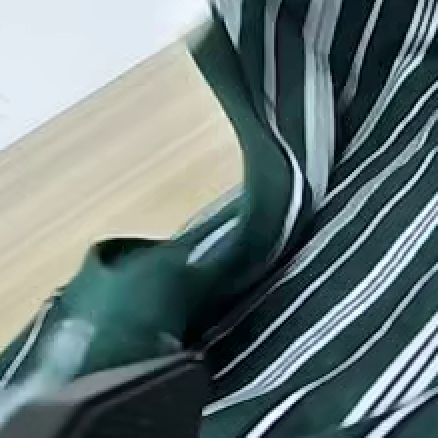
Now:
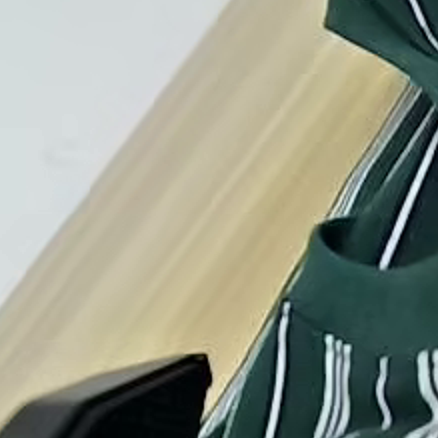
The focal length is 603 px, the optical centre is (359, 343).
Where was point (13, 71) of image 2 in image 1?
out of view
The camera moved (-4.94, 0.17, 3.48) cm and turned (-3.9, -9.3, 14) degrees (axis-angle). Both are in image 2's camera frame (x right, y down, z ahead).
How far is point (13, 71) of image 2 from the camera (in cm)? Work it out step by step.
Same point in image 1: out of view, so can't triangulate
Estimated depth ≈ 53.1 cm
